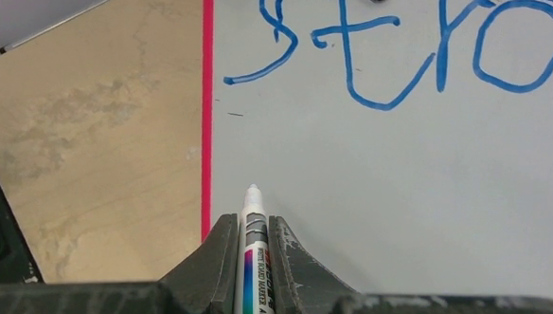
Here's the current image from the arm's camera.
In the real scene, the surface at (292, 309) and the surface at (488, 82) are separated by 17.6 centimetres, point to point.
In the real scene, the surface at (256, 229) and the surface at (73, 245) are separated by 31.2 centimetres, point to point.
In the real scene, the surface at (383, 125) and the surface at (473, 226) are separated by 7.0 centimetres, point to point.
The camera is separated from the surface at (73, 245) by 37.5 centimetres.
